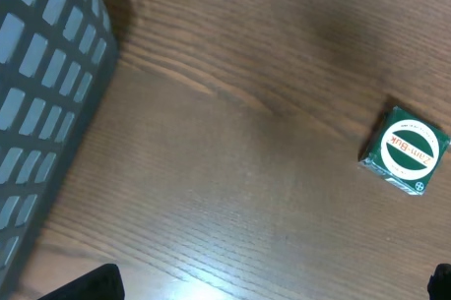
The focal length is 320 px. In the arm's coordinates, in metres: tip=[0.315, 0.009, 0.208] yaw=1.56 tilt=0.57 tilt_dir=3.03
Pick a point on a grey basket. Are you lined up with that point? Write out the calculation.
Grey basket: at (37, 50)
Where the gripper would land: (258, 228)
Error right in the picture ≈ -0.139 m
Error up in the picture ≈ 0.117 m
Picture right, in the arm's axes = (cos(yaw), sin(yaw)) = (cos(1.56), sin(1.56)) = (0.011, 1.000)
Picture up, in the arm's axes = (-sin(yaw), cos(yaw)) = (-1.000, 0.011)
Move = error right · picture right + error up · picture up = -0.139 · (0.011, 1.000) + 0.117 · (-1.000, 0.011) = (-0.119, -0.138) m
Goal = tip + move = (0.315, 0.009) + (-0.119, -0.138) = (0.196, -0.129) m
Length of the move = √((-0.119)² + (-0.138)²) = 0.182 m
Lined up (within 0.02 m)? 0.182 ≥ 0.02, so no
